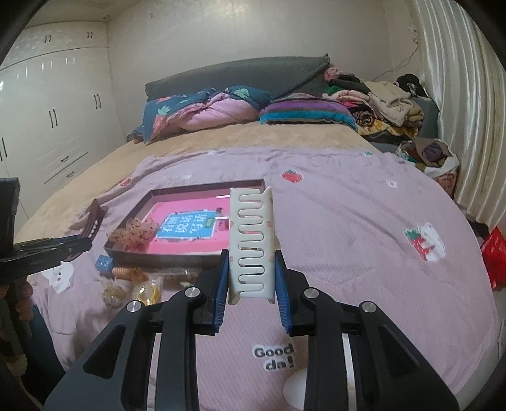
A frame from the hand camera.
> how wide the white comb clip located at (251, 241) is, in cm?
2.6
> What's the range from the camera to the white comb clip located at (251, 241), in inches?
4.3
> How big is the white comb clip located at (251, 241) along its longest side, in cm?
6.5
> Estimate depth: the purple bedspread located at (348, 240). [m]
0.292
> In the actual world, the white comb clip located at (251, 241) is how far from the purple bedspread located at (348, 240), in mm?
245
